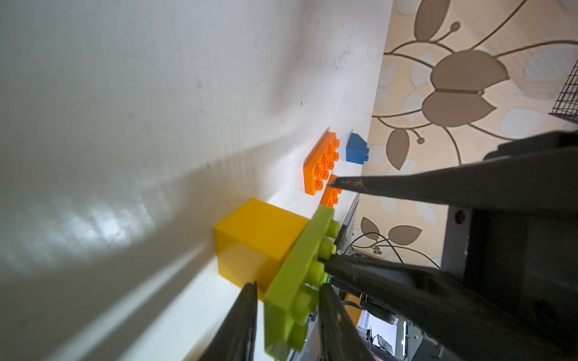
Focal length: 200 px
how do i move the hand so it points straight at the yellow brick @ 257,235, left/right and up/down
Options: left: 1 inch; up: 1 inch | left: 1 inch; down: 1 inch
left: 1 inch; up: 1 inch
